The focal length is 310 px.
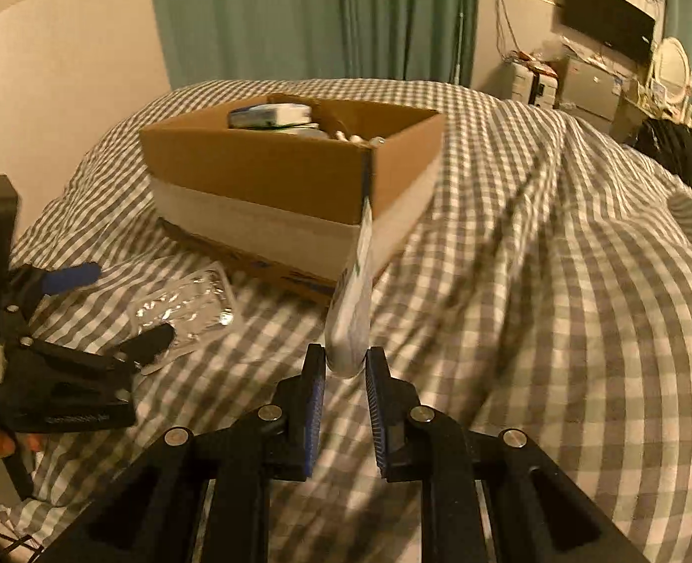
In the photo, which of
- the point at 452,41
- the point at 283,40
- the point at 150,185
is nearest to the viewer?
the point at 150,185

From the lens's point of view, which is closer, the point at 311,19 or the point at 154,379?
the point at 154,379

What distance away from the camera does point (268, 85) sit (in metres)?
0.57

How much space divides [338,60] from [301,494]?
2.25m

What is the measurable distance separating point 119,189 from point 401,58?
2.08 m

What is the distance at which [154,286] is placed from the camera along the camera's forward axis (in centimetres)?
22.1

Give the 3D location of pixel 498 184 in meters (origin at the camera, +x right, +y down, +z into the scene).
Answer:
(0.171, -0.107, 0.301)

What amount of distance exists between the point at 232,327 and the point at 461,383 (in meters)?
0.15

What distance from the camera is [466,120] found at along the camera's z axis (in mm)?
400

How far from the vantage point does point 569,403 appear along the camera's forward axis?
0.09 metres

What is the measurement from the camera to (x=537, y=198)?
26.9 centimetres

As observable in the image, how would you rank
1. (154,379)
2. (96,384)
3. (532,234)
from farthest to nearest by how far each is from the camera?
(532,234) > (154,379) > (96,384)

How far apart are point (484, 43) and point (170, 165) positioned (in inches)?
83.26

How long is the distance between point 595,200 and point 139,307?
0.42 meters

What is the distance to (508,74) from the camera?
1283 mm

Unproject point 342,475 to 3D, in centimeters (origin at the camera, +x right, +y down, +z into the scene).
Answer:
(-0.2, 9.9, 13.5)

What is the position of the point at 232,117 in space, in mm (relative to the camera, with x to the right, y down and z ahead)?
(-116, -167, 266)

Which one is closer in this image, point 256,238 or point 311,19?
point 256,238

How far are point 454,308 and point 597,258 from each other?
11.4cm

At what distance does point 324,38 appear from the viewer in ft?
4.62

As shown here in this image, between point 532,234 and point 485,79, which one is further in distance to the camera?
point 485,79

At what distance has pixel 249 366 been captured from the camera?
18.8cm

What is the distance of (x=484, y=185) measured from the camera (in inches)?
11.90
